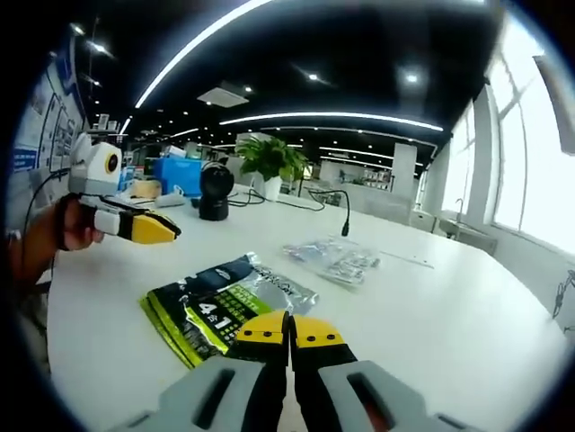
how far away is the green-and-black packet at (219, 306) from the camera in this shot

Around 15.5 cm

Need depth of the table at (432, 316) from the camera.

Around 18.5 cm

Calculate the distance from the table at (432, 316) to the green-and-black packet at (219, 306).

Around 26.1 cm

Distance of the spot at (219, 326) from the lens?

Around 13.2 cm

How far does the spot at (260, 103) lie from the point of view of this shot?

Around 392.9 cm

